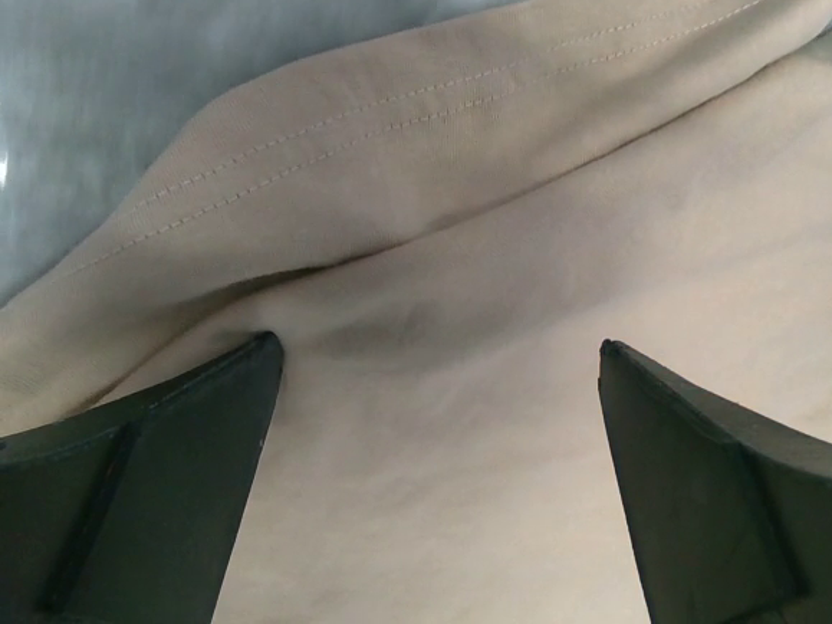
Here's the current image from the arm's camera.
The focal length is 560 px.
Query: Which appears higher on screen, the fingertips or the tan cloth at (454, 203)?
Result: The tan cloth at (454, 203)
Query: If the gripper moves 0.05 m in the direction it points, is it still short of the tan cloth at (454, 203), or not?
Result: No
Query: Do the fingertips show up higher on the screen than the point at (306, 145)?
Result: No
